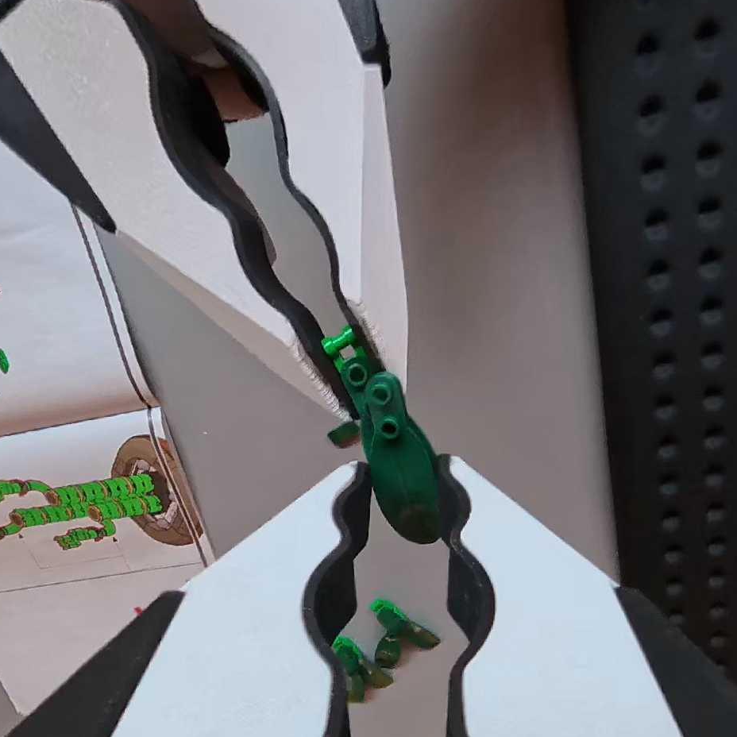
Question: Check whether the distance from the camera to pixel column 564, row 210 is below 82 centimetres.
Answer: Yes

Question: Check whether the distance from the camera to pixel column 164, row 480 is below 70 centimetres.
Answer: Yes

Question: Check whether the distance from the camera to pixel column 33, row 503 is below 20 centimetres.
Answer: No

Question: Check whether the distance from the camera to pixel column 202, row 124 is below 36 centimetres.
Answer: Yes

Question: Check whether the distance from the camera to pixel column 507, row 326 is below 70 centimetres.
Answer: Yes

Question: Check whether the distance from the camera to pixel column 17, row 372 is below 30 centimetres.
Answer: No

